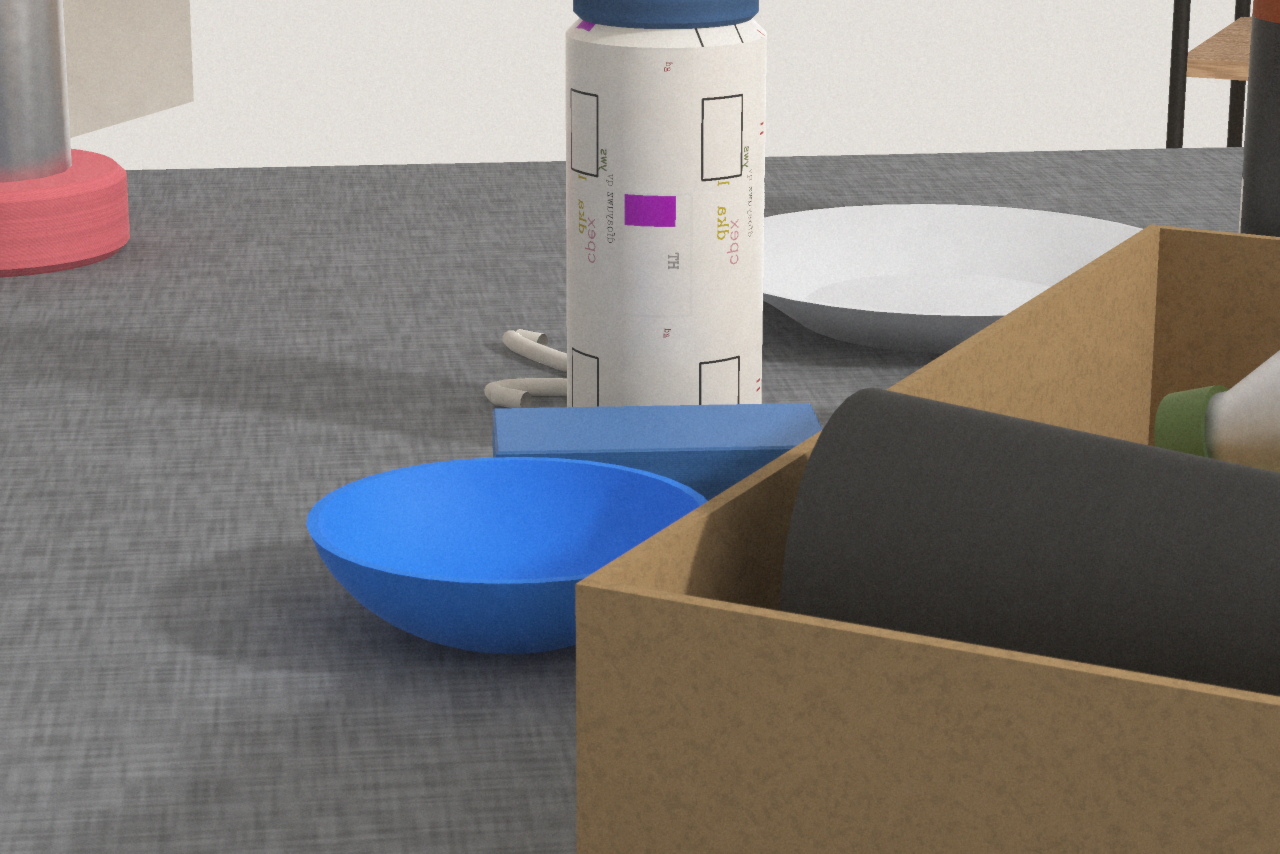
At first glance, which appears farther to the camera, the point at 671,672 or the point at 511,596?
the point at 511,596

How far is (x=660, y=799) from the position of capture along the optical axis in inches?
22.16

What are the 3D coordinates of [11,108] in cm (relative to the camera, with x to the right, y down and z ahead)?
(-25.4, -12.9, 114.5)

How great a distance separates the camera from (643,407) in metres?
0.856

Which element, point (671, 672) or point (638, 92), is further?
point (638, 92)

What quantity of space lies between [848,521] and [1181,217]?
2.342 feet

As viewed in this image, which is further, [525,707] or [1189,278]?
[1189,278]

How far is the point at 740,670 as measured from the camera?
547 millimetres

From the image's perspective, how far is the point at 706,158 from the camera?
86.8 centimetres

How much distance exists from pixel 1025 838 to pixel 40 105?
0.730 meters

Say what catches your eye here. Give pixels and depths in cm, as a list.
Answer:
- bowl [489, 541]: 79.1 cm

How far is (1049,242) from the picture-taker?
44.85 inches

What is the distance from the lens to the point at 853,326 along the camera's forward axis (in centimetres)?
102.1

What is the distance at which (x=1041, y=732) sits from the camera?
1.709ft

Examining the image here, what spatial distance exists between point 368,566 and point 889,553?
0.177 m

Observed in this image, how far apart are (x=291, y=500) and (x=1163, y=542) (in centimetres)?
36.4

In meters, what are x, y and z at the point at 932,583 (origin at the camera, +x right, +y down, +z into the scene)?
(0.059, 0.032, 0.575)

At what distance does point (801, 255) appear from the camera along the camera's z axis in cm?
112.9
